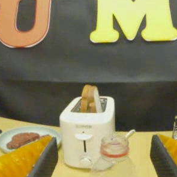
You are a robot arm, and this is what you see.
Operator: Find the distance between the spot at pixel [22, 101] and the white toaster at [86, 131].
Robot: Estimated: 51.4 cm.
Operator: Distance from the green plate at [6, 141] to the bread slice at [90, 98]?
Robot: Around 32.1 cm.
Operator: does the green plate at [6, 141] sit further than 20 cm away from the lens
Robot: yes
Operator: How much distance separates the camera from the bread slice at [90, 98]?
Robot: 49.7 cm.
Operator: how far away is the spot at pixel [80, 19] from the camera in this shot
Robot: Roughly 74.6 cm from the viewpoint.
